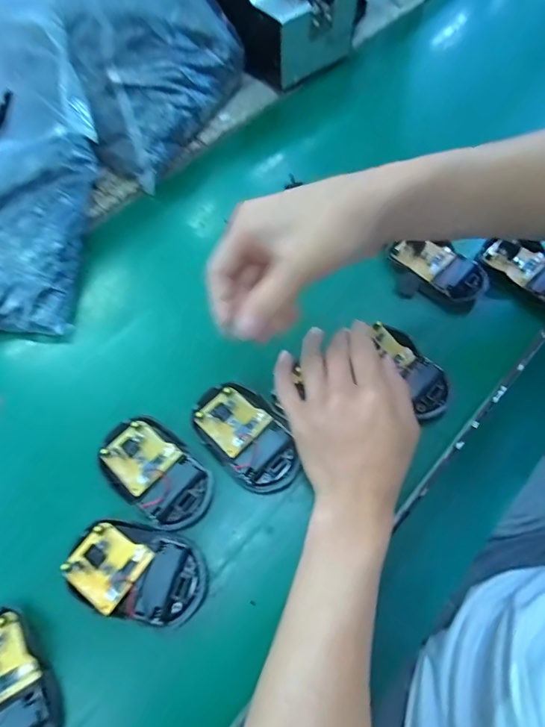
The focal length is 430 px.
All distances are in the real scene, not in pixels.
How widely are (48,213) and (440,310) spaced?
1.240 feet

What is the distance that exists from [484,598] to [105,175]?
582mm

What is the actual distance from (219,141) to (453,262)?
1.009ft

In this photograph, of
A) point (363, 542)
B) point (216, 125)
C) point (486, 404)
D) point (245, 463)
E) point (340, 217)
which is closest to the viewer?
point (340, 217)

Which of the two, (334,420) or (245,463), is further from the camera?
(245,463)

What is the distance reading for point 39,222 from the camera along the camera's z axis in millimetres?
391

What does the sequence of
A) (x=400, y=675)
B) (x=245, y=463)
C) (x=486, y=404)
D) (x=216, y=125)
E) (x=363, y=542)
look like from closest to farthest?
1. (x=363, y=542)
2. (x=245, y=463)
3. (x=486, y=404)
4. (x=400, y=675)
5. (x=216, y=125)

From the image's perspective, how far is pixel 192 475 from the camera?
12.68 inches

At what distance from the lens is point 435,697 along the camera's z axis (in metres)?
0.375

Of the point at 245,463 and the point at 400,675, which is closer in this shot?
the point at 245,463

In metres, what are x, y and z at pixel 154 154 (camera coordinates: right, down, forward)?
(-0.124, -0.220, 0.449)

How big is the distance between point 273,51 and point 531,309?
0.410m

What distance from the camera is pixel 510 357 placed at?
1.309 ft

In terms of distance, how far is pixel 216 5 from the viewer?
1.678ft

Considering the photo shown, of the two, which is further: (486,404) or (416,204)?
(486,404)

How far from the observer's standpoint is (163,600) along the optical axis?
0.288 m

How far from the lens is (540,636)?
34.4cm

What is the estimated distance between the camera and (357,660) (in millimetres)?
244

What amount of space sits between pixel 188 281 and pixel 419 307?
0.353 meters

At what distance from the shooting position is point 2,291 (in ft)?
1.212

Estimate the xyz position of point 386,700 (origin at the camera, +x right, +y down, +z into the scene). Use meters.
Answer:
(0.106, 0.312, 0.396)

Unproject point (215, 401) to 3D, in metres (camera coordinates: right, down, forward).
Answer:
(-0.047, 0.032, 0.352)

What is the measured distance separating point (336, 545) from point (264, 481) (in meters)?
0.076
